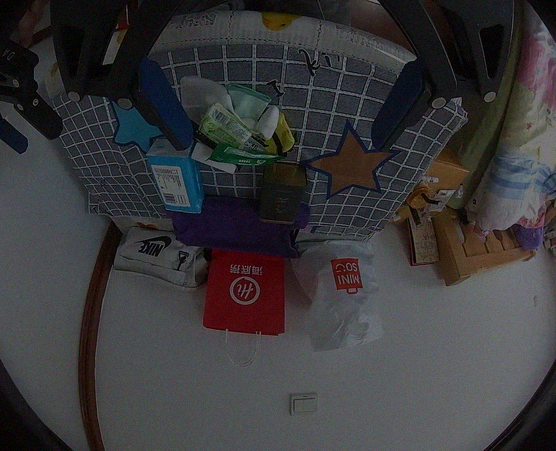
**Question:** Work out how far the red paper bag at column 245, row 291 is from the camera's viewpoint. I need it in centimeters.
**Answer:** ~56.9 cm

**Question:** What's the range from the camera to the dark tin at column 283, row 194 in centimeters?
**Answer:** ~38.8 cm

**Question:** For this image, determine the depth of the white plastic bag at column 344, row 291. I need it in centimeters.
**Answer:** ~50.1 cm

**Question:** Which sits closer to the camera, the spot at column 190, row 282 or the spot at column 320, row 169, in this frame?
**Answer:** the spot at column 320, row 169

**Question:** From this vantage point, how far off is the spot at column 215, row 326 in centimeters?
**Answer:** ~50.1 cm

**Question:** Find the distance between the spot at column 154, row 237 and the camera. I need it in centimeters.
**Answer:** ~60.1 cm

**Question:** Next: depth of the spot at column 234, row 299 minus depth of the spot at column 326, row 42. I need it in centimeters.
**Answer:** ~32.6 cm

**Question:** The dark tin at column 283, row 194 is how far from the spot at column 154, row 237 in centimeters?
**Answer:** ~47.8 cm

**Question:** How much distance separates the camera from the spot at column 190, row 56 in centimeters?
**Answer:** ~23.3 cm

